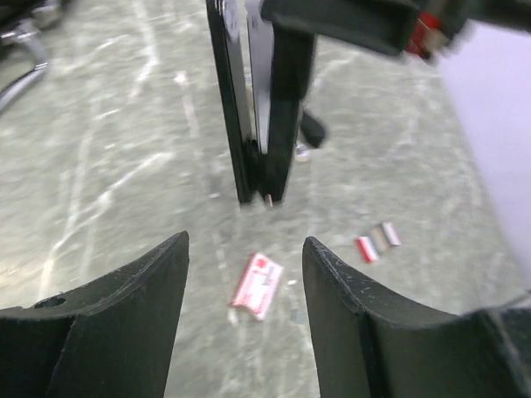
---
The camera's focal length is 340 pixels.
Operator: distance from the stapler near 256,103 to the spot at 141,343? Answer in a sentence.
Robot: It's about 16.6 centimetres.
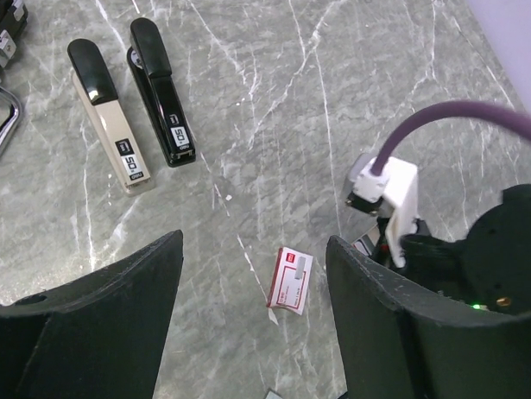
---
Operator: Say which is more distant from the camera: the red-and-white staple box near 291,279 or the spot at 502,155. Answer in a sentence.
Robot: The spot at 502,155 is the more distant one.
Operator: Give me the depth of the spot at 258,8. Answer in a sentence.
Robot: It's roughly 47.0 centimetres from the lens.
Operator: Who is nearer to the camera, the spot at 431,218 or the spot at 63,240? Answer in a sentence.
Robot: The spot at 63,240 is nearer the lens.
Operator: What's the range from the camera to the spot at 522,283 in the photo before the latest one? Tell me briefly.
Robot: Somewhere near 66.1 centimetres.
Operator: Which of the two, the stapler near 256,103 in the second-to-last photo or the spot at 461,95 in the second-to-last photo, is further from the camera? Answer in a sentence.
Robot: It would be the spot at 461,95 in the second-to-last photo.
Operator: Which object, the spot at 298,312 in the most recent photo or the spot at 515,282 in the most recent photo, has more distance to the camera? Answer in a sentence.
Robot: The more distant is the spot at 298,312 in the most recent photo.
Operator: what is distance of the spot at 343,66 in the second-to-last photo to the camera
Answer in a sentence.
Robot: It's about 61.0 centimetres away.
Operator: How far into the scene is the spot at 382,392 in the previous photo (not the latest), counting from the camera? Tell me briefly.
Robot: About 6.2 centimetres from the camera.
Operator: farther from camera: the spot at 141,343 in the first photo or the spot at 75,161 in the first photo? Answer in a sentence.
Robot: The spot at 75,161 in the first photo is further.
